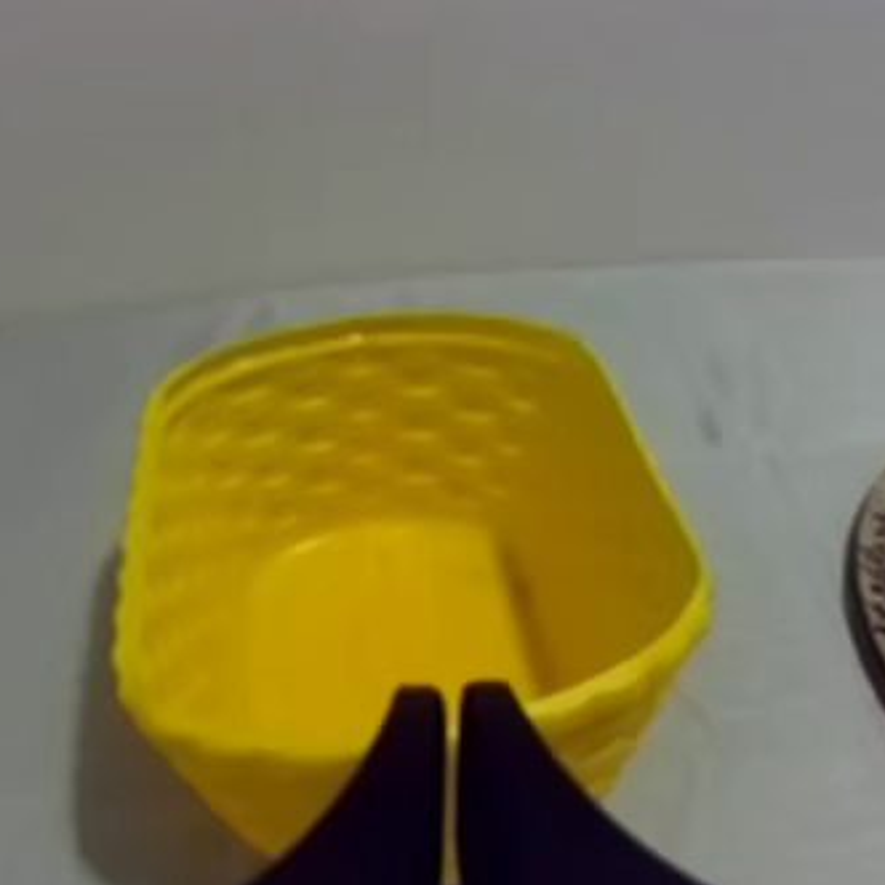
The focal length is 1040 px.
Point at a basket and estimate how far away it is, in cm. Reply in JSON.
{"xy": [329, 401], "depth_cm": 47.7}
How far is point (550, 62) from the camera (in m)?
0.625
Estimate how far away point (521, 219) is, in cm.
69.4
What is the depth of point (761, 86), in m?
0.637
